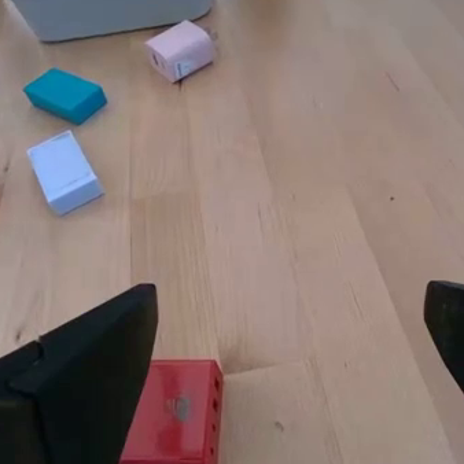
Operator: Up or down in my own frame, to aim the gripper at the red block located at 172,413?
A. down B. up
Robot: A
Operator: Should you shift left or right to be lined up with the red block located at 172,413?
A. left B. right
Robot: A
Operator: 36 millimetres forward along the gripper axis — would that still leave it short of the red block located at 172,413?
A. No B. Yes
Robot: B
